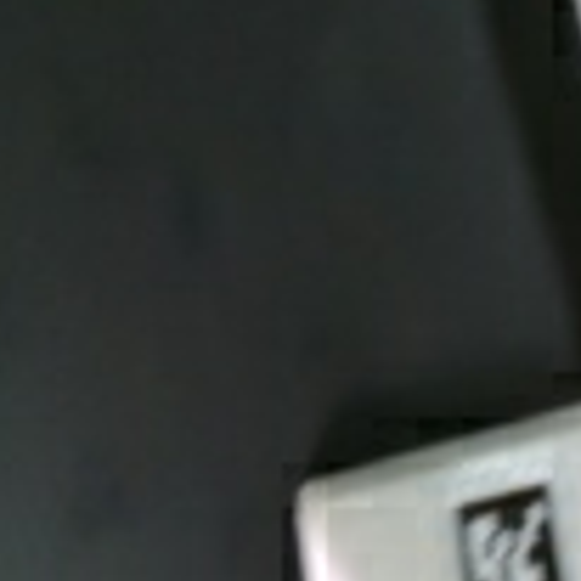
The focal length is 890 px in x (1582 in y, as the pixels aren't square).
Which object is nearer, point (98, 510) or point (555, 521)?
point (555, 521)

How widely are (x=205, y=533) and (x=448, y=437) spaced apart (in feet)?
0.184

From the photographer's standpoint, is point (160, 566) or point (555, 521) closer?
point (555, 521)

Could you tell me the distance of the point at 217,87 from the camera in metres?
0.192

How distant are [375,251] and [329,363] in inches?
0.68

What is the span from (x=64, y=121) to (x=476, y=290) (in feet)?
0.298

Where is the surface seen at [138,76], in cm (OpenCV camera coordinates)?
(-3.2, -2.6, 19.2)

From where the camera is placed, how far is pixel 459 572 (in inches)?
7.24

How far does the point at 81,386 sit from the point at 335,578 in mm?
61

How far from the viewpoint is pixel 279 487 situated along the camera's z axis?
200 millimetres

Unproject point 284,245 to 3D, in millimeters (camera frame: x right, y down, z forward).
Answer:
(-1, -6, 194)

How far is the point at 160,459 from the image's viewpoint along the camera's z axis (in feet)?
0.659

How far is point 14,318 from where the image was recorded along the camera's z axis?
20.0cm

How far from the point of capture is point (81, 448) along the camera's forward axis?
20.2 cm

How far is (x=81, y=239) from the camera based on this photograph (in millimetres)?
197

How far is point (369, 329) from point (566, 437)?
0.044m

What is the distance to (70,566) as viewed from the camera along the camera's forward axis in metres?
0.205

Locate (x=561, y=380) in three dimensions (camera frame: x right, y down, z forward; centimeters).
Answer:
(6.0, 1.1, 19.3)

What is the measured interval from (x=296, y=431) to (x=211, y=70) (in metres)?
0.048

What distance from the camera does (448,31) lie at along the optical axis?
187mm
